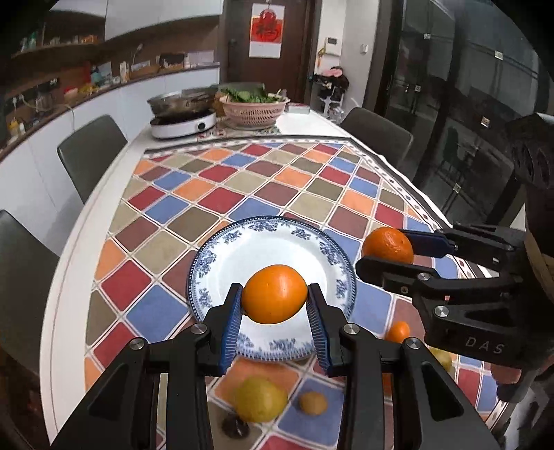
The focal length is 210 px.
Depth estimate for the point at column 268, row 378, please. Roughly 18.6 centimetres from the viewpoint.
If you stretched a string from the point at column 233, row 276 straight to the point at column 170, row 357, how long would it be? Estimated: 20.6 centimetres.
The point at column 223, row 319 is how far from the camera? 8.8 centimetres, roughly.
